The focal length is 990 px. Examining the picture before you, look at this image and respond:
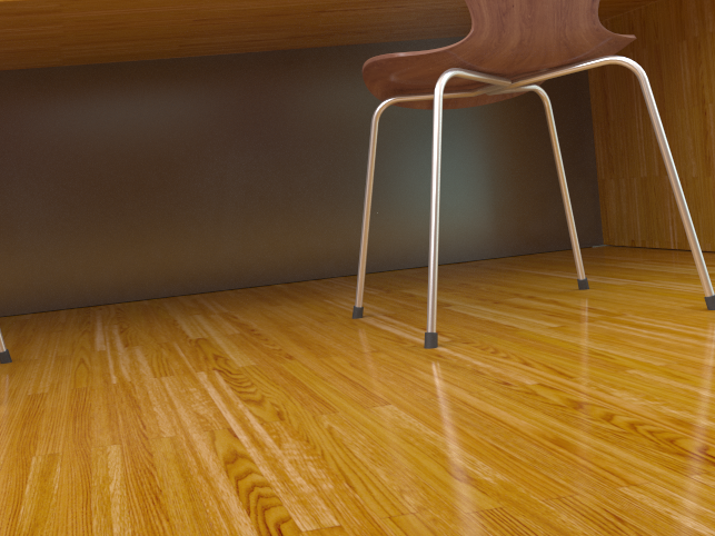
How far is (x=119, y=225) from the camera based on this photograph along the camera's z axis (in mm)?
2255

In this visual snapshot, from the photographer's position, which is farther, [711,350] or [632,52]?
[632,52]

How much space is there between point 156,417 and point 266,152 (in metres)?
1.39

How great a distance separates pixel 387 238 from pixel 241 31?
0.67 metres

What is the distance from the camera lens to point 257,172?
7.66 feet

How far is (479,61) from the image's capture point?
4.44 feet

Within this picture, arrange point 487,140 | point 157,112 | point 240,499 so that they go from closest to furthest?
point 240,499 → point 157,112 → point 487,140

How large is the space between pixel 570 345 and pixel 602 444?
44 cm

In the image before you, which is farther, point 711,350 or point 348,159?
point 348,159

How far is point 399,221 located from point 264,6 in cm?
81

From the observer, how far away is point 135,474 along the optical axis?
2.65 feet

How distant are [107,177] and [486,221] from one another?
3.08ft

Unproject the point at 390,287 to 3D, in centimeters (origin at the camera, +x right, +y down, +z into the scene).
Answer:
(7, 4, 206)

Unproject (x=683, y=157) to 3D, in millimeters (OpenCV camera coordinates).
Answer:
(708, -243, 2207)

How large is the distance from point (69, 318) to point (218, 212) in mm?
457

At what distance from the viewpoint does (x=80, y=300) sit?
7.35 ft

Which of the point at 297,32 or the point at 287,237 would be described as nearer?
the point at 297,32

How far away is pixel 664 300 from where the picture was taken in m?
1.52

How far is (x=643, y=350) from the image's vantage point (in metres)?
1.15

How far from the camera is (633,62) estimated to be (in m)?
1.39

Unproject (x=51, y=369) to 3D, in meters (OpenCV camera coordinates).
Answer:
(-0.44, 0.15, 1.39)

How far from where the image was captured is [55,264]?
2.22 meters

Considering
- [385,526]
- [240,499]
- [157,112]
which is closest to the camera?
[385,526]
